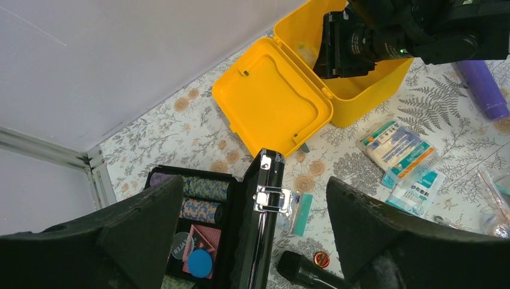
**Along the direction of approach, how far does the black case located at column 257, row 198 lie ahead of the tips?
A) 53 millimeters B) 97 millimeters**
A)

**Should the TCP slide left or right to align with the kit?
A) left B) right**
A)

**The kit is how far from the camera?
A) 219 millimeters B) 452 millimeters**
B)

